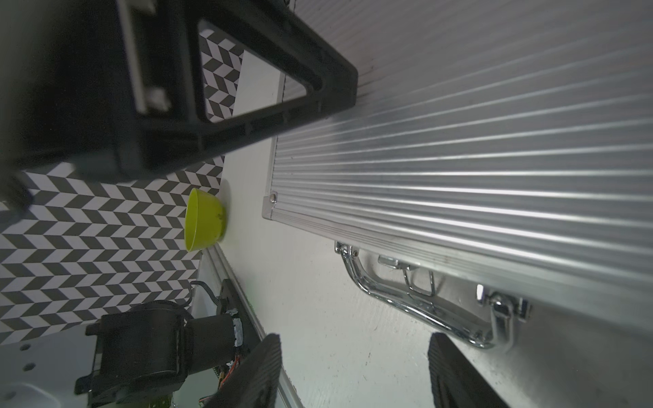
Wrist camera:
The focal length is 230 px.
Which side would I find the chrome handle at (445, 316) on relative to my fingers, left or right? Right
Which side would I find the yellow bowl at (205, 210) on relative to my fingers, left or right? Left
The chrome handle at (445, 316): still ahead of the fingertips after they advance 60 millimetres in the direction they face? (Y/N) N
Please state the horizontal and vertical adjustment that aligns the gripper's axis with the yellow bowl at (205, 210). Left by 229 millimetres, then down by 90 millimetres
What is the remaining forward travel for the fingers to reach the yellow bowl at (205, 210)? 292 millimetres
